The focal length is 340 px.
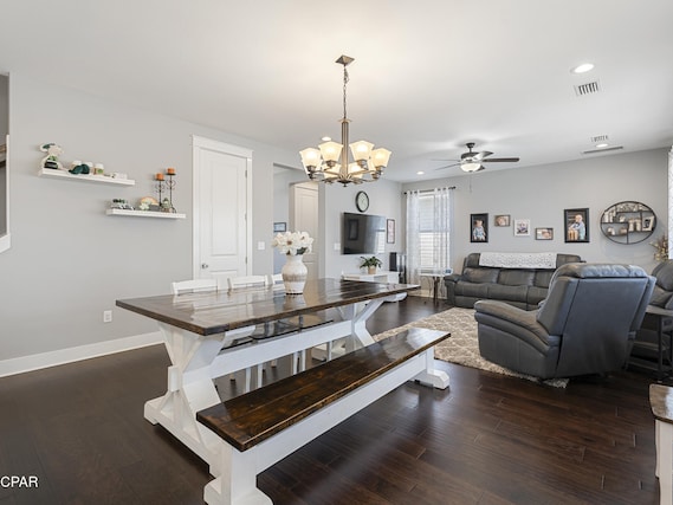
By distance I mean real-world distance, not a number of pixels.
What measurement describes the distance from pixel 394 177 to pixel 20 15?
21.0 ft

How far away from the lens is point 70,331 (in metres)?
3.38

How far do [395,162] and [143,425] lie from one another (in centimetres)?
547

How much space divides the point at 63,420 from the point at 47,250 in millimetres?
1772

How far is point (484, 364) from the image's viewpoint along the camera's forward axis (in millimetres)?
3359

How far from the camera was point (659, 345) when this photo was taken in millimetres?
3016

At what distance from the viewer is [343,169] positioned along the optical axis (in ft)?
10.1

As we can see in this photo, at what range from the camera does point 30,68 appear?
9.60 ft

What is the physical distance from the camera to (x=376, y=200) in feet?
24.8

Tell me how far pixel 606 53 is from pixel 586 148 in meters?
3.22

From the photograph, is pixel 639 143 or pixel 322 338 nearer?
pixel 322 338

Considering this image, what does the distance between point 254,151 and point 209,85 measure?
68.1 inches

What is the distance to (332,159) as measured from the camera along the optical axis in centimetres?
288

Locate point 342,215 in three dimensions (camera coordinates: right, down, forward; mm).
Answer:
(107, -714, 6659)

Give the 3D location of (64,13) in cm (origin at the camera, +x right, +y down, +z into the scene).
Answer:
(-180, -158, 224)

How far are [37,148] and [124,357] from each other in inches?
85.8

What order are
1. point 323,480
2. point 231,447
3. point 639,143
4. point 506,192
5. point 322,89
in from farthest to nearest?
point 506,192 > point 639,143 > point 322,89 > point 323,480 > point 231,447

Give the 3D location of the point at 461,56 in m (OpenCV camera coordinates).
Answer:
(1.00, -1.57, 2.75)

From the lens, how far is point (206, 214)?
4.41 m

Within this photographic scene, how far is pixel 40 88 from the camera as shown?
10.4ft

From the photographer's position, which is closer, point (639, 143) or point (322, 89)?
point (322, 89)

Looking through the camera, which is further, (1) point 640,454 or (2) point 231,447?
(1) point 640,454

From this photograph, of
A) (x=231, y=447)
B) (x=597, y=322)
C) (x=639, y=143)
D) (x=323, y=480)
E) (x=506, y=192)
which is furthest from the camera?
(x=506, y=192)
